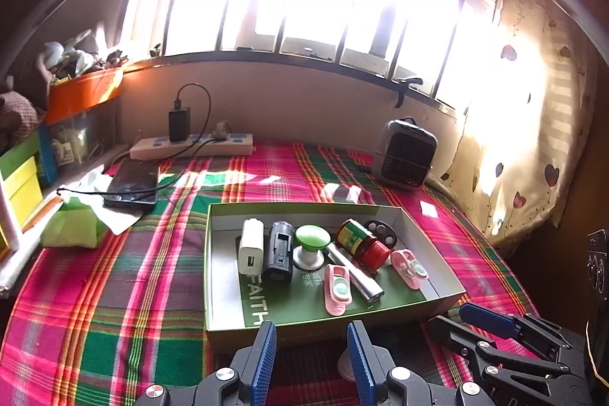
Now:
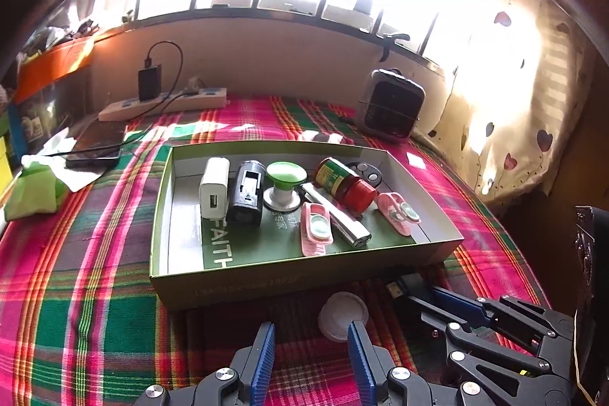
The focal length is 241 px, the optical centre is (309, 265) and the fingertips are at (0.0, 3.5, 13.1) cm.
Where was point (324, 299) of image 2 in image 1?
[343, 348]
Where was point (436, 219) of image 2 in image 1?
[441, 274]
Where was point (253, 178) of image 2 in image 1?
[284, 240]
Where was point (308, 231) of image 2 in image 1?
[331, 292]
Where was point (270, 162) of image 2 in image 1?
[298, 225]
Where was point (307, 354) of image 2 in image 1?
[327, 392]
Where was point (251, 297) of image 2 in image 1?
[284, 346]
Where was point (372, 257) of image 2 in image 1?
[384, 315]
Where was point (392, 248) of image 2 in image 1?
[400, 307]
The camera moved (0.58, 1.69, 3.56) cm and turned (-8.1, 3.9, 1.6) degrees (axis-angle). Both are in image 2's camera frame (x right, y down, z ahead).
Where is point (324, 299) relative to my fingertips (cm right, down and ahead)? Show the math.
In image 1: (343, 348)
Lens distortion: too large to triangulate
Depth ≈ 16.0 cm
Right of the camera = (x - centre x) × depth / focal length = (324 - 309) × 16.0 / 241 = 1.0 cm
Down from the camera = (y - centre y) × depth / focal length = (299 - 265) × 16.0 / 241 = 2.3 cm
From the fingertips = (right, down, depth) - fingertips = (1.0, 2.3, 16.0) - (0.0, 3.5, 13.1) = (1.0, -1.2, 2.9) cm
Is that point where the fingertips would close? no
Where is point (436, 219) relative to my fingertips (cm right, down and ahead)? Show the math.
In image 1: (441, 274)
Lens distortion: too large to triangulate
Depth ≈ 21.7 cm
Right of the camera ≈ 12.8 cm
Down from the camera ≈ -4.7 cm
From the fingertips = (right, down, depth) - fingertips = (12.8, -4.7, 21.7) - (0.0, 3.5, 13.1) = (12.8, -8.2, 8.6) cm
Is that point where the fingertips would close? no
